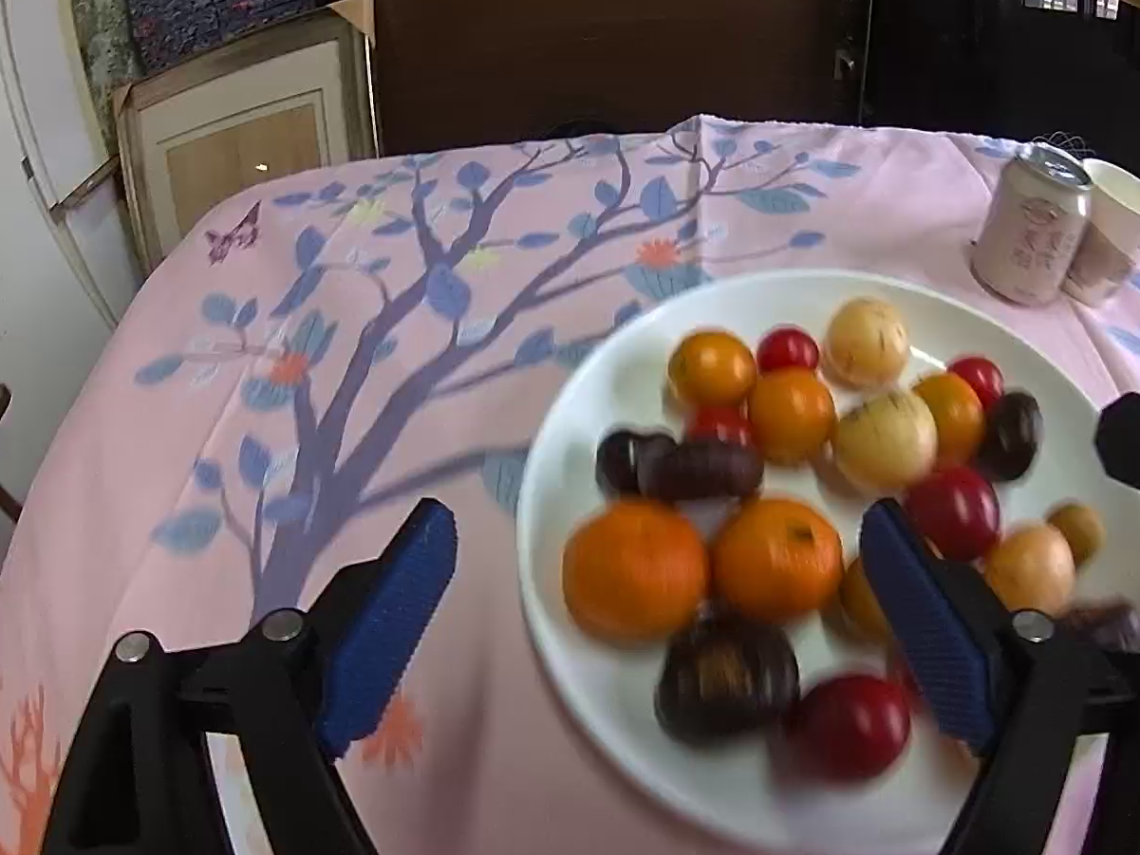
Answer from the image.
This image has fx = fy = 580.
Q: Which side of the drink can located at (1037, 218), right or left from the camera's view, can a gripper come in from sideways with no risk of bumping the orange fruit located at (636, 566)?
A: right
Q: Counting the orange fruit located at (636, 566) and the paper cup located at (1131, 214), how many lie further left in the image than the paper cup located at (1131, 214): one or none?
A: one
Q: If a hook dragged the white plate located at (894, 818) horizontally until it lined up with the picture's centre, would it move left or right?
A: left
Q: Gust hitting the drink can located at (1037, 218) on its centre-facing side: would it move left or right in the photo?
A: right
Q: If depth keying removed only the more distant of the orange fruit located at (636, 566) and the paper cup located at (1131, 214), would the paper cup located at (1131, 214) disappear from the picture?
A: yes
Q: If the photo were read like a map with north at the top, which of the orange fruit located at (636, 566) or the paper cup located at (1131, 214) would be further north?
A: the paper cup
